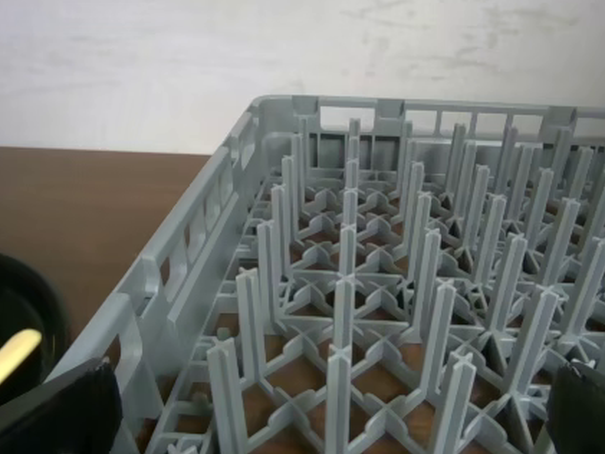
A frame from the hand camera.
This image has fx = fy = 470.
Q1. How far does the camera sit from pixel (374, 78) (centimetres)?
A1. Approx. 56.2 centimetres

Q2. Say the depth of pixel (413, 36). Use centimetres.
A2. Approx. 53.0 centimetres

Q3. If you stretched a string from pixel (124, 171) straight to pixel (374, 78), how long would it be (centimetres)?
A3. Approx. 31.2 centimetres

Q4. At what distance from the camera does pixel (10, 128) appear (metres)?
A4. Approx. 0.658 metres

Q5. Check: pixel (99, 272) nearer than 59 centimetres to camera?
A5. Yes

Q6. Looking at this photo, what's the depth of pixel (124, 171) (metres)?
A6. Approx. 0.534 metres

